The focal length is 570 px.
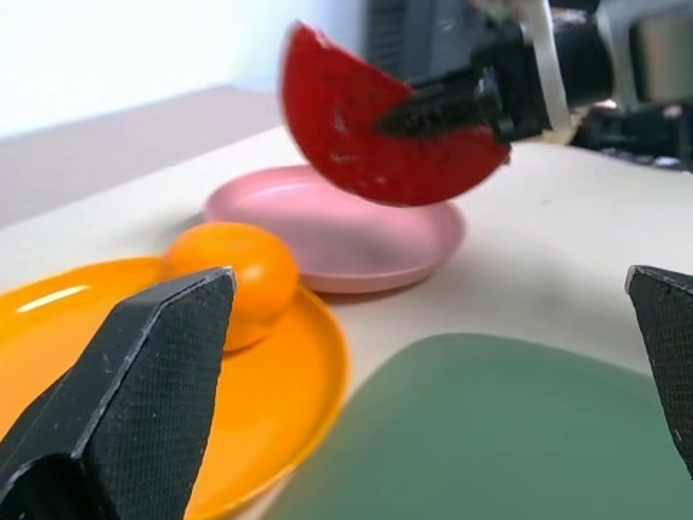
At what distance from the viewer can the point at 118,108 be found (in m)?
0.73

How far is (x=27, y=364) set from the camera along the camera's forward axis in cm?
28.5

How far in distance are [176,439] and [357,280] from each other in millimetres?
269

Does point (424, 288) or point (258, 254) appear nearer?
point (258, 254)

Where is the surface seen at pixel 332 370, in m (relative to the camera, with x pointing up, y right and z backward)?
(-0.054, -0.006, -0.283)

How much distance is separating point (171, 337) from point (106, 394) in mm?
15

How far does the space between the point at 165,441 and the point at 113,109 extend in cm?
73.2

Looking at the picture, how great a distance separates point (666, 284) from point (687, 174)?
762 mm

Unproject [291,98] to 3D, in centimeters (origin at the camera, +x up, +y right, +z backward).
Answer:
(9.5, -3.2, -32.9)

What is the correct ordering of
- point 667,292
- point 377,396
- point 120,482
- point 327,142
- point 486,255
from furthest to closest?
1. point 486,255
2. point 327,142
3. point 377,396
4. point 667,292
5. point 120,482

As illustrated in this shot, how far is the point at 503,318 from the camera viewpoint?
345 millimetres

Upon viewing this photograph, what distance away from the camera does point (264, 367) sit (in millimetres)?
291

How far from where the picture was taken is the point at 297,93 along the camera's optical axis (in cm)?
32.7

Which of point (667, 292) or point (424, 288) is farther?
point (424, 288)

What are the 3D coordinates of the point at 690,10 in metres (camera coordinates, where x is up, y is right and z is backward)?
(0.120, 0.165, -0.254)

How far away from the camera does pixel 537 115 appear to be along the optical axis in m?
0.29

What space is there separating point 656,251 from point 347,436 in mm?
324

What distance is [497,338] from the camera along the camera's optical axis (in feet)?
1.07

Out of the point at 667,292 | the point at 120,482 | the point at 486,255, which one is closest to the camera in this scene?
the point at 120,482

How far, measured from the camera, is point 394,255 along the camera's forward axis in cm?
40.5

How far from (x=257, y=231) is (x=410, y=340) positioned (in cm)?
10.6

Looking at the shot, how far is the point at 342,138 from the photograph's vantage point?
339mm

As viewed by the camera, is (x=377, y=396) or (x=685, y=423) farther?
(x=377, y=396)
